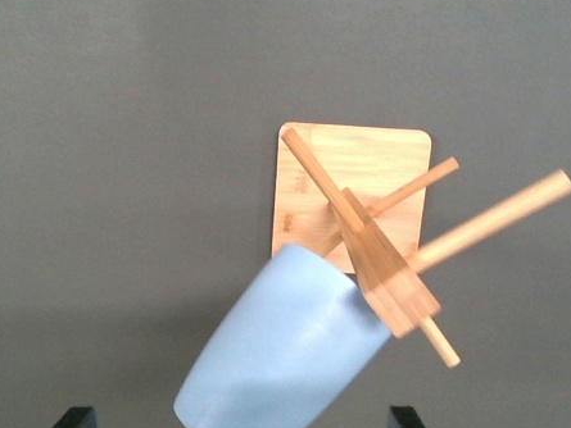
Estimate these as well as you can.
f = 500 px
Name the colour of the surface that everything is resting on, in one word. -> Grey
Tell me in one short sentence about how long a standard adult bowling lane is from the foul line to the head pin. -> A standard bowling lane is about 18 metres (60 feet) from the foul line to the head pin.
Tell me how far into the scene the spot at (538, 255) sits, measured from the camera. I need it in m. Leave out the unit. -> 0.559
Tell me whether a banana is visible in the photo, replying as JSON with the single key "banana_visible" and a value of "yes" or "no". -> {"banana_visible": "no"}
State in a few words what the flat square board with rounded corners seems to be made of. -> Light wood, possibly bamboo
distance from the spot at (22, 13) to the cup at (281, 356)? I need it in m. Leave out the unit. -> 0.494
